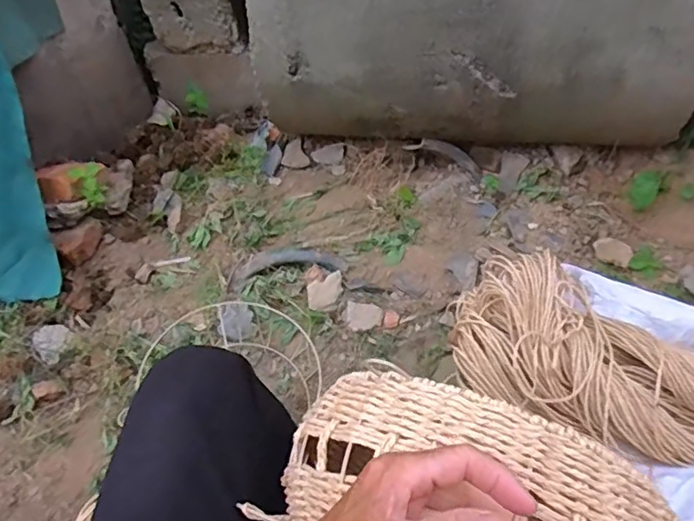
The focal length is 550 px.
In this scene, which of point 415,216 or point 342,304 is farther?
point 415,216

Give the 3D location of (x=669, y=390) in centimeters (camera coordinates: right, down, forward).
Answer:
(49.5, 20.0, 83.7)

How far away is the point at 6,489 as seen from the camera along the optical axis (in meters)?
0.924

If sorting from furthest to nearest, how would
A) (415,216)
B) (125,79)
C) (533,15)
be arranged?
(125,79), (415,216), (533,15)

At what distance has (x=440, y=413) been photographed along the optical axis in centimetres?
36.5

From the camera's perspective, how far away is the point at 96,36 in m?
1.319

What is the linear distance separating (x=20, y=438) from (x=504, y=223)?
1026 mm

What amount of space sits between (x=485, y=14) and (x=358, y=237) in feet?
1.681

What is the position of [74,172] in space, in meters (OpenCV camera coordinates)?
(-0.586, -0.188, 1.204)

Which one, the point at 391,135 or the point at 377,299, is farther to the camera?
the point at 391,135

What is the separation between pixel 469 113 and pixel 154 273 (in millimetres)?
751

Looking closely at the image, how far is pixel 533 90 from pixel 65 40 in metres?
1.007

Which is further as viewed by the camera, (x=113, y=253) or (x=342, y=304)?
(x=113, y=253)

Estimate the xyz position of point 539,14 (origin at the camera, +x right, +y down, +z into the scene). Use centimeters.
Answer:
(34.7, -44.4, 99.1)

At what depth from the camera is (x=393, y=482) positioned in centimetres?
27.8

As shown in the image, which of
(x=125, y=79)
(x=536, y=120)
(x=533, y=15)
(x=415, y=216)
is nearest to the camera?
(x=533, y=15)

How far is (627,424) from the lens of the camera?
0.811 m

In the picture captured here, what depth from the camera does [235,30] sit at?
54.26 inches

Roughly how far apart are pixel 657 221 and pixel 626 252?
0.173 meters

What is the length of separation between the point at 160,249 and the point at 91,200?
175mm

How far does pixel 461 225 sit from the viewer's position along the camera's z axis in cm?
123.7

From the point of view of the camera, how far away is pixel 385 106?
3.779ft

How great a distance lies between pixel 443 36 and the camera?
3.419 feet
